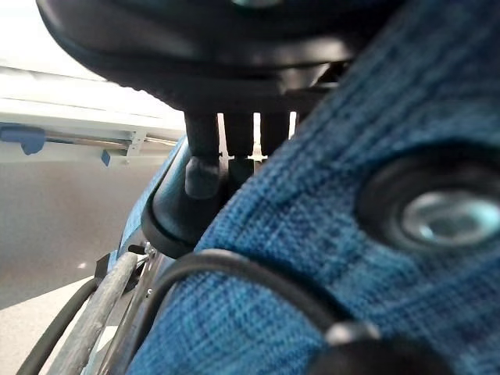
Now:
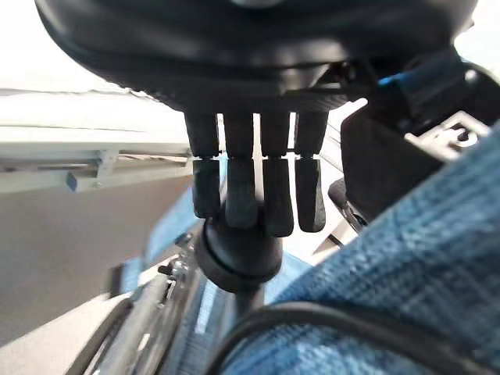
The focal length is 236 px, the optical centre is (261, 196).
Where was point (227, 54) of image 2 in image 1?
on the gripper
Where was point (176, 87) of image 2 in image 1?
on the gripper
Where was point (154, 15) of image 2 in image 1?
on the gripper
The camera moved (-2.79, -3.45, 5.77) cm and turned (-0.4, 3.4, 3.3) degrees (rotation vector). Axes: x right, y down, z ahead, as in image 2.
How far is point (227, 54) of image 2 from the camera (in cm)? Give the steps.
Match in image 1: it moves with the camera, so can't triangulate
Depth ≈ 5.4 cm
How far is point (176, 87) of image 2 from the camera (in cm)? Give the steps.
Match in image 1: it moves with the camera, so can't triangulate
Depth ≈ 6.2 cm
